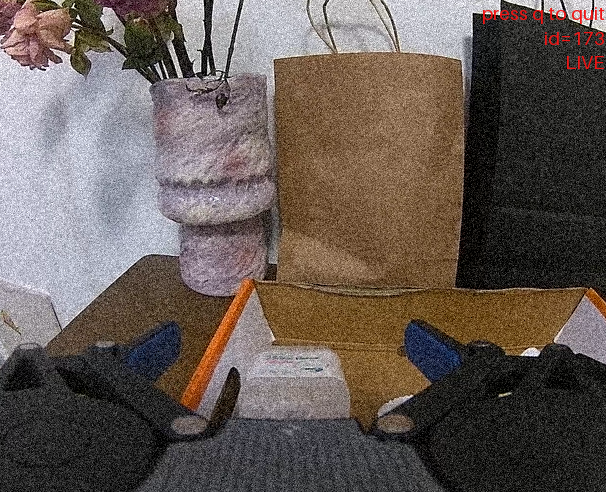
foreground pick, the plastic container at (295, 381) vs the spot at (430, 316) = the plastic container at (295, 381)
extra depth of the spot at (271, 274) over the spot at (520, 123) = 17.8 centimeters
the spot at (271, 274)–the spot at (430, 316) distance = 21.5 centimeters
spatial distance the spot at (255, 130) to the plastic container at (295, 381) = 24.0 centimeters
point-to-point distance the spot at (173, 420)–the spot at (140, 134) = 48.0 centimeters
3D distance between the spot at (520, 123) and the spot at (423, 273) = 18.8 centimeters
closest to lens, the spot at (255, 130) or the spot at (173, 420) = the spot at (173, 420)
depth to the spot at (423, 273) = 36.8 centimeters
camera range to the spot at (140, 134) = 44.8 centimeters
